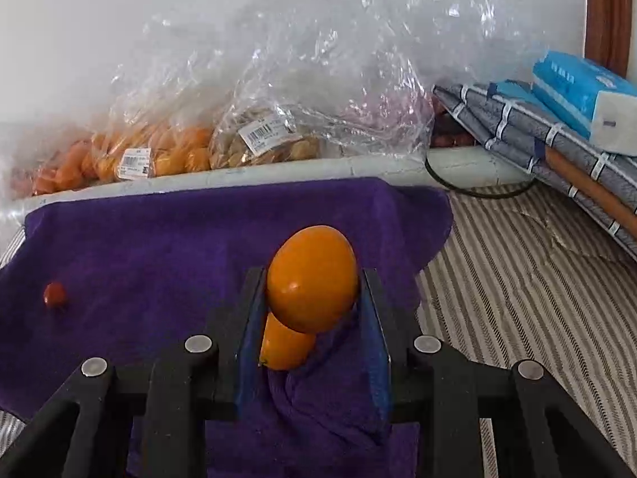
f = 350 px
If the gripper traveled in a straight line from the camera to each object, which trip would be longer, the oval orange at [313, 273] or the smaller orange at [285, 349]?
the smaller orange
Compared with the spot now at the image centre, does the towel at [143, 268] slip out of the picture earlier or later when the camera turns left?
later
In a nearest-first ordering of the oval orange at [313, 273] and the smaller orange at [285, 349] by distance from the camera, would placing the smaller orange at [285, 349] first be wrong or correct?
wrong
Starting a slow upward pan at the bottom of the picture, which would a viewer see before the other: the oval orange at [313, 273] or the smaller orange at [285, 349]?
the smaller orange
